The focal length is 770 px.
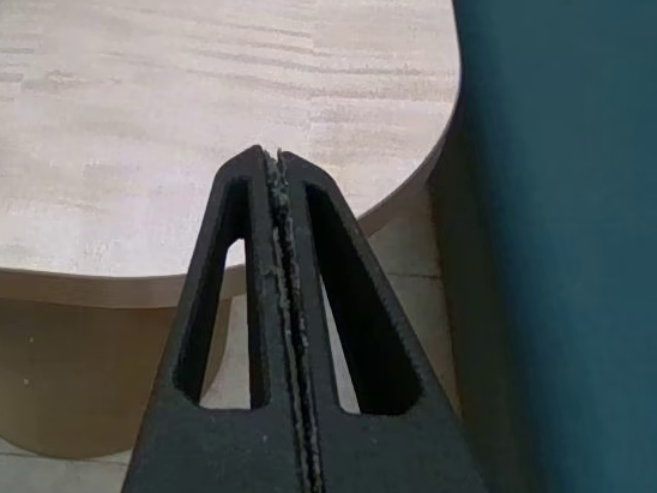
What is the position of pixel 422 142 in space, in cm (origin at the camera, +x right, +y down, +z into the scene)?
(3.8, -4.4, 33.9)

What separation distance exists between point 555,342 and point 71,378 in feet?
2.32

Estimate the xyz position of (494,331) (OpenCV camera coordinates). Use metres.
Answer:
(0.145, 0.076, 0.736)

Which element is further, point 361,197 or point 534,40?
point 534,40

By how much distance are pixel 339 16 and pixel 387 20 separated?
0.02 meters

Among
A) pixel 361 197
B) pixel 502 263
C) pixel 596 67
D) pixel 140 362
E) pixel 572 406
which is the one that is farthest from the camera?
pixel 140 362

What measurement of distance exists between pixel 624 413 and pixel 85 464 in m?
0.70

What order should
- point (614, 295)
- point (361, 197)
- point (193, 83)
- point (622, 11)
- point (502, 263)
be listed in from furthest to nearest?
point (622, 11), point (502, 263), point (614, 295), point (193, 83), point (361, 197)

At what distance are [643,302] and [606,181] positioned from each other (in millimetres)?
132

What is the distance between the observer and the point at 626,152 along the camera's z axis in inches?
30.75

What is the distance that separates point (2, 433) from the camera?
3.386ft

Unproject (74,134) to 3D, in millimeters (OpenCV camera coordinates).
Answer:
(-109, -48, 319)

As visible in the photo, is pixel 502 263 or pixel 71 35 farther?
pixel 502 263

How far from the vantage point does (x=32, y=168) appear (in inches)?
12.00

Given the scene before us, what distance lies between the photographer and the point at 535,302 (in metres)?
0.68

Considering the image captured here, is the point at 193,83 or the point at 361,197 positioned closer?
the point at 361,197

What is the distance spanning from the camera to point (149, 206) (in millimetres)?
299

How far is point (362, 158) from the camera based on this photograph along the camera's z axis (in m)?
0.33

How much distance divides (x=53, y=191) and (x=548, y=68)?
2.185 feet

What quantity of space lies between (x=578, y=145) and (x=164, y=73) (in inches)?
20.89

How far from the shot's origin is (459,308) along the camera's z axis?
0.89m

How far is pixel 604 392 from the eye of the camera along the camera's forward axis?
0.62 m

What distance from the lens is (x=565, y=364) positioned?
2.111ft
